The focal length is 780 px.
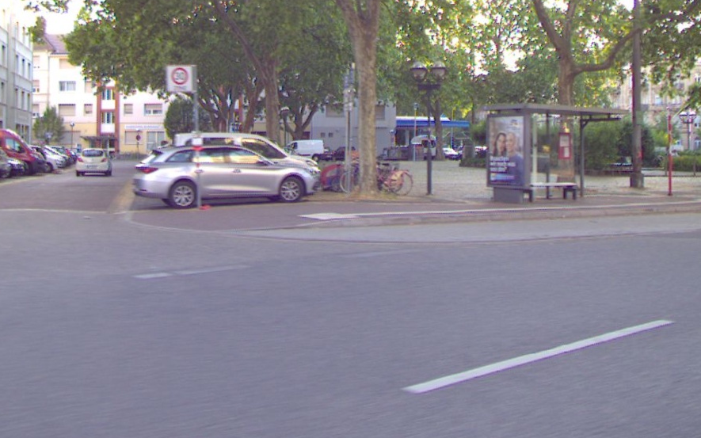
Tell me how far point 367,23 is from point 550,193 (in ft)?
21.3

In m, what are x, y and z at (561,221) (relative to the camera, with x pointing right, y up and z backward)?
(3.78, -0.01, -14.50)

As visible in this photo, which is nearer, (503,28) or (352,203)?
(352,203)

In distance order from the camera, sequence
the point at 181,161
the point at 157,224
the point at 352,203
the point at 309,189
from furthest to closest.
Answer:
the point at 309,189 → the point at 181,161 → the point at 352,203 → the point at 157,224

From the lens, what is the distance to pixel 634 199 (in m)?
20.4

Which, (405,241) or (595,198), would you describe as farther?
(595,198)

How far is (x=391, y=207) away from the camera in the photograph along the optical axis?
1549cm

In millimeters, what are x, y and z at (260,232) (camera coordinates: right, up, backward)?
(-1348, -188, -11667)

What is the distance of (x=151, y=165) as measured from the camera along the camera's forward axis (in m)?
17.8

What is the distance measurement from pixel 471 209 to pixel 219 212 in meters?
5.52

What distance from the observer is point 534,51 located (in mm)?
70812

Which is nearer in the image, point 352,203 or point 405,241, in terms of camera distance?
point 405,241

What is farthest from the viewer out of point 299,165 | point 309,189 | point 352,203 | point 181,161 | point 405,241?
point 309,189

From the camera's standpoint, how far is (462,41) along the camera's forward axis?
76859mm

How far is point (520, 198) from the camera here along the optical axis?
18.6 meters

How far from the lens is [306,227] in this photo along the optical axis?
40.5 feet

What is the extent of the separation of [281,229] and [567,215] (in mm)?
6544

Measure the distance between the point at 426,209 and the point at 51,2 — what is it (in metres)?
20.1

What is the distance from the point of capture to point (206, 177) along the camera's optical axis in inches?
718

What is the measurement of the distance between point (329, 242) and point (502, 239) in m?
2.62

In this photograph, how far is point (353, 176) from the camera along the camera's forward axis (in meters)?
21.3

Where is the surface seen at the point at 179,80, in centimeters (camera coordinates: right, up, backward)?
(-391, 302, -1735)

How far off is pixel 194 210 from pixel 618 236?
745 centimetres
